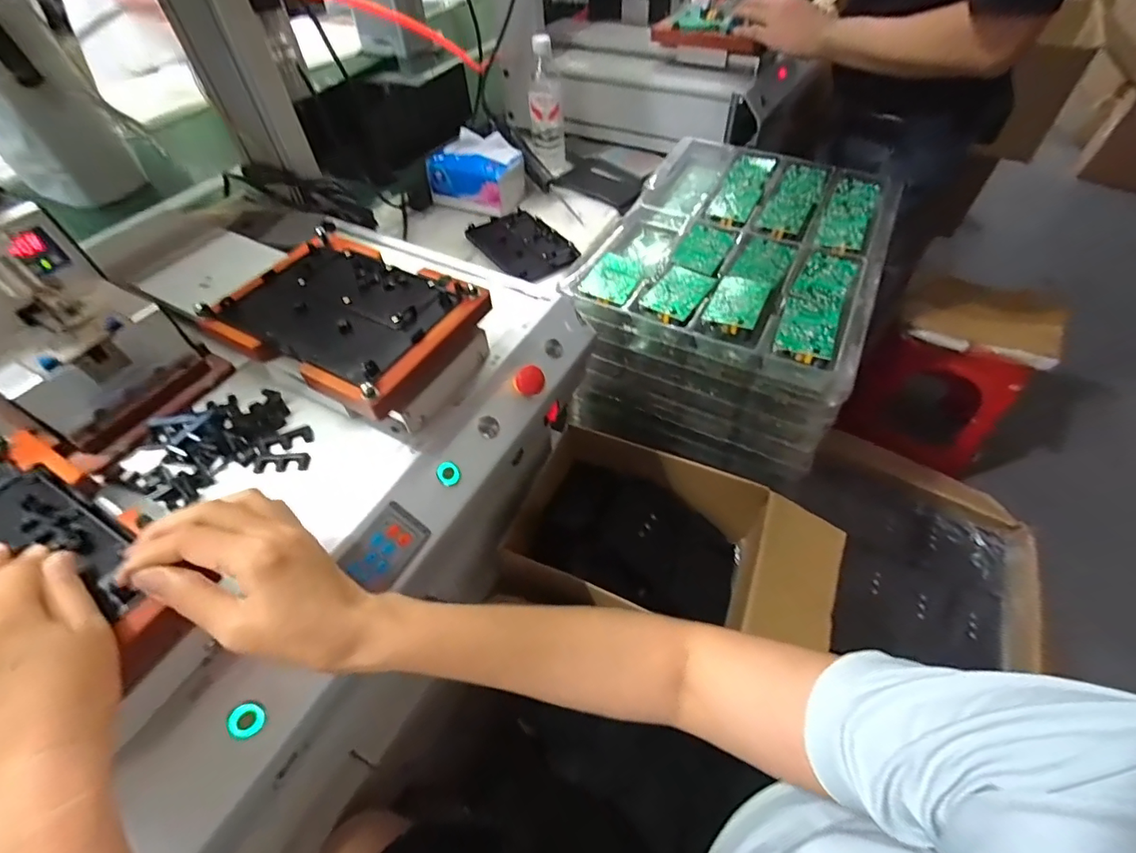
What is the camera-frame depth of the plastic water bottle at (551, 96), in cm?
94.4
